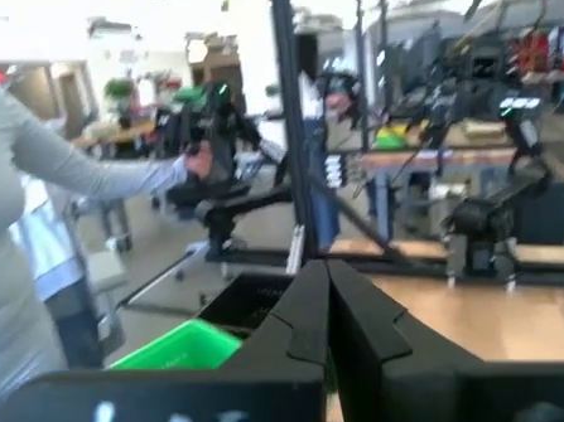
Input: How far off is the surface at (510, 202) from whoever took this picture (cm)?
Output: approx. 78.5 cm
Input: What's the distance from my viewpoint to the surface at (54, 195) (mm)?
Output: approx. 1249 mm
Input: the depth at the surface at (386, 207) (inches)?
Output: approx. 86.0 in
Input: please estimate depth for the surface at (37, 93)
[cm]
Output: approx. 401.6 cm
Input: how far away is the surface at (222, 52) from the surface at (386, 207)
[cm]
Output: approx. 356.7 cm
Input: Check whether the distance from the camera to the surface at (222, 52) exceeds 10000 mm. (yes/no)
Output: no
